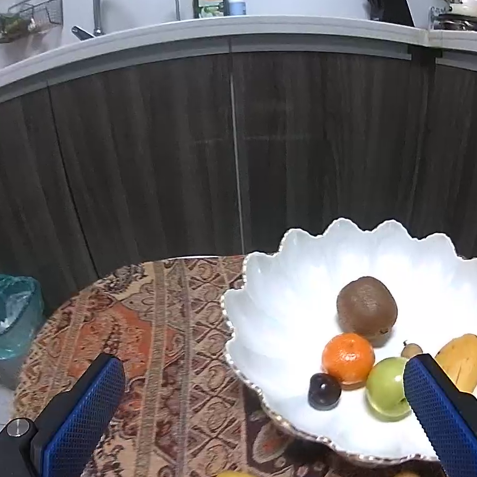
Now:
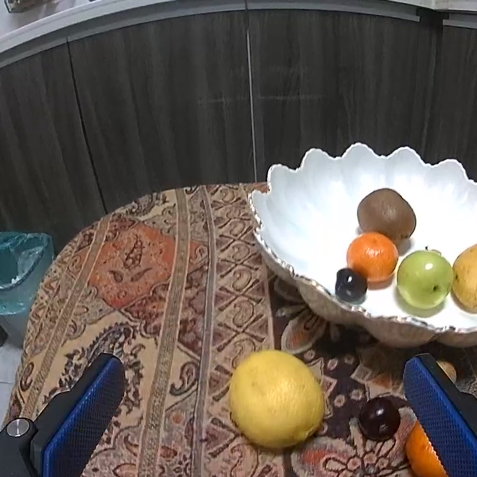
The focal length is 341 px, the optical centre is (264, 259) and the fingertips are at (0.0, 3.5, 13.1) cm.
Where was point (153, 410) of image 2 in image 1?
out of view
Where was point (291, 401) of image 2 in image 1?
out of view
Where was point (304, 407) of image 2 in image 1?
out of view
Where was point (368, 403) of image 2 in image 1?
out of view
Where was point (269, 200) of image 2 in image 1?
[244, 296]
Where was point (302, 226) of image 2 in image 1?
[279, 318]
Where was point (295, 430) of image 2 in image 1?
out of view
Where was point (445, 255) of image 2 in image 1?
[425, 350]
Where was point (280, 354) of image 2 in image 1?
[247, 475]
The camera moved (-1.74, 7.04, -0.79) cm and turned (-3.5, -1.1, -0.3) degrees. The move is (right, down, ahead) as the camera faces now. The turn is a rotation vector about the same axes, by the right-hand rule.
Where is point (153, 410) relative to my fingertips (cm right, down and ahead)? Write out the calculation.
In image 1: out of view, so can't triangulate
Depth ≈ 20.4 cm
Right of the camera ≈ -7.5 cm
Down from the camera ≈ 10.2 cm
Offset = (right, down, depth) - fingertips = (-7.5, 10.2, 20.4) - (0.0, 3.5, 13.1) = (-7.5, 6.7, 7.3) cm
If I closed now, would that point be between the fingertips? no
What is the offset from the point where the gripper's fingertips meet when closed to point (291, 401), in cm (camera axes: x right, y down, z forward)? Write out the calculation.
In image 1: out of view, so can't triangulate
Depth ≈ 16.6 cm
Right of the camera ≈ 1.4 cm
Down from the camera ≈ 7.4 cm
Offset = (right, down, depth) - fingertips = (1.4, 7.4, 16.6) - (0.0, 3.5, 13.1) = (1.4, 3.9, 3.5) cm
If I closed now, would that point be between the fingertips? no
